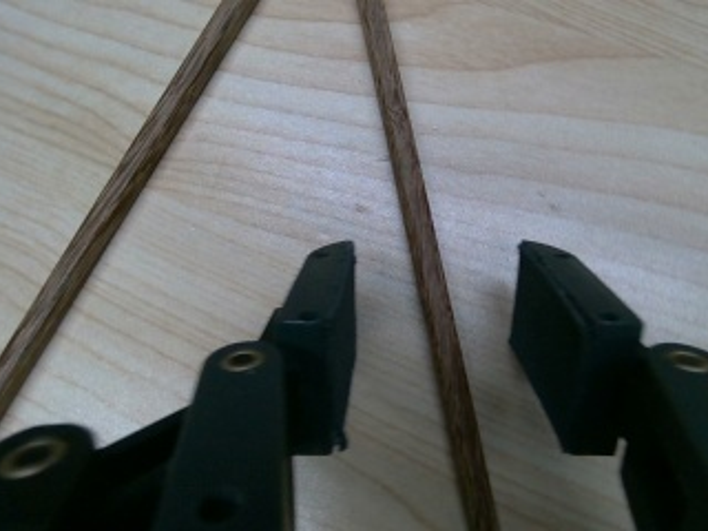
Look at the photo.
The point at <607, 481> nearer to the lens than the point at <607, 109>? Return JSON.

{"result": true}

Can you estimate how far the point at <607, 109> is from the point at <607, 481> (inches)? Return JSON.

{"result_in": 3.6}

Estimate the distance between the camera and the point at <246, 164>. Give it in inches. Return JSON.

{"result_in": 5.0}

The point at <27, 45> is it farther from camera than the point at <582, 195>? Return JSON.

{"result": true}

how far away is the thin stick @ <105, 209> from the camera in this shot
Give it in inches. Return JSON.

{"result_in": 5.0}

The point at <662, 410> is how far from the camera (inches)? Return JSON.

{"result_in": 2.2}

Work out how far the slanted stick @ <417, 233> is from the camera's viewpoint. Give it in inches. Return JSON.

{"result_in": 4.6}

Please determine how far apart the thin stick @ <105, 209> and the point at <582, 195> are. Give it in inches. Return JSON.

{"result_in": 4.8}

